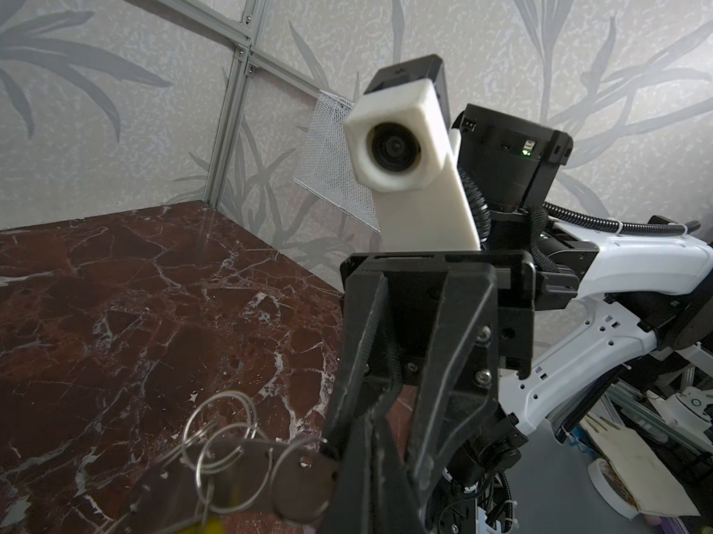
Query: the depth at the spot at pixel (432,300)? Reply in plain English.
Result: From the viewpoint of this photo, the spot at pixel (432,300) is 15 cm away.
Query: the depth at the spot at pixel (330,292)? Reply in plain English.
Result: From the viewpoint of this photo, the spot at pixel (330,292) is 73 cm away.
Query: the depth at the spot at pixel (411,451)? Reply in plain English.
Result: From the viewpoint of this photo, the spot at pixel (411,451) is 9 cm away.
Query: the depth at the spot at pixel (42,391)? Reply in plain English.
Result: From the viewpoint of this photo, the spot at pixel (42,391) is 34 cm away.
